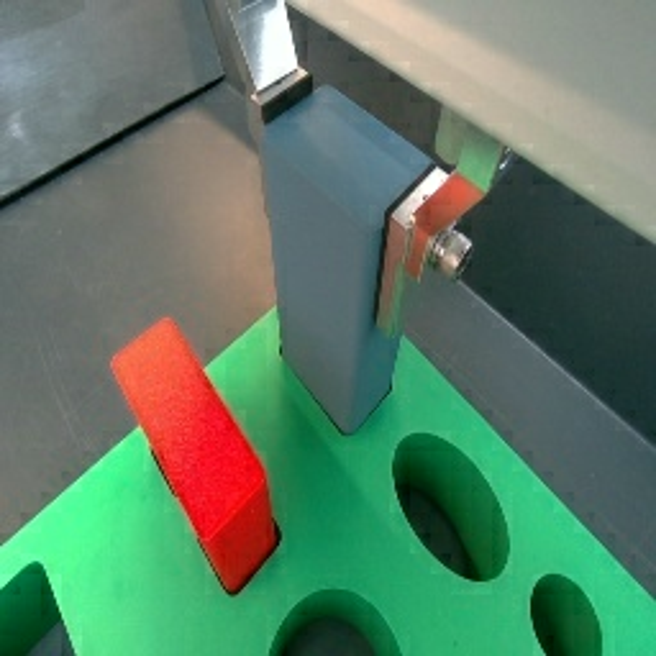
**Question:** How far away from the viewer does pixel x=490, y=393 sit?
**Answer:** 0.257 metres

**Question:** Measure how far pixel x=626, y=442 and pixel x=593, y=116 are from each other.
**Answer:** 0.248 metres

**Question:** which is nearer, pixel x=157, y=629 or pixel x=580, y=134
**Answer:** Pixel x=580, y=134

**Question:** is pixel x=447, y=485 more distant from the lens than pixel x=593, y=116
(yes/no)
**Answer:** Yes

**Question:** In this picture, how far from the camera is pixel x=626, y=442?
**Answer:** 0.245 metres

**Question:** I want to know how far pixel x=406, y=588 is from the camera.
**Answer:** 0.157 metres

**Question:** How far is it from pixel x=447, y=485 over to pixel x=157, y=629?
**Answer:** 0.140 metres

